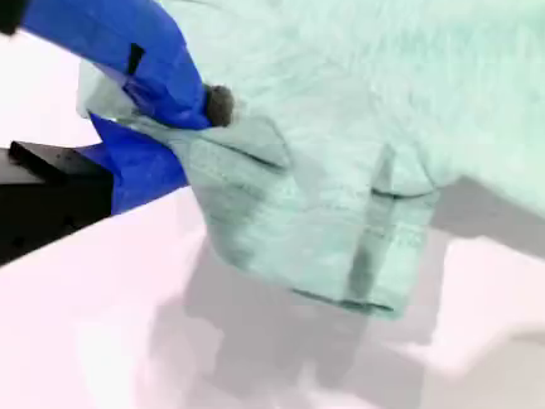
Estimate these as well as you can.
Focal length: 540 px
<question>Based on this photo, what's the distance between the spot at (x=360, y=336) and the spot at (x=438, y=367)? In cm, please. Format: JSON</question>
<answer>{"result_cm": 1.7}</answer>
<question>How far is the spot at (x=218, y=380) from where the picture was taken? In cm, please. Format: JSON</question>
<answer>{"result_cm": 15.1}</answer>
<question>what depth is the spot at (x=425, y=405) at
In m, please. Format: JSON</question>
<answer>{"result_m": 0.119}</answer>
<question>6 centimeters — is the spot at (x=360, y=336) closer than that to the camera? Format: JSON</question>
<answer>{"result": false}</answer>
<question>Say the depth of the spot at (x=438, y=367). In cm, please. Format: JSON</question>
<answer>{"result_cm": 11.6}</answer>
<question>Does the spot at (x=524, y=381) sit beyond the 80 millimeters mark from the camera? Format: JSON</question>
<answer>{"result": true}</answer>
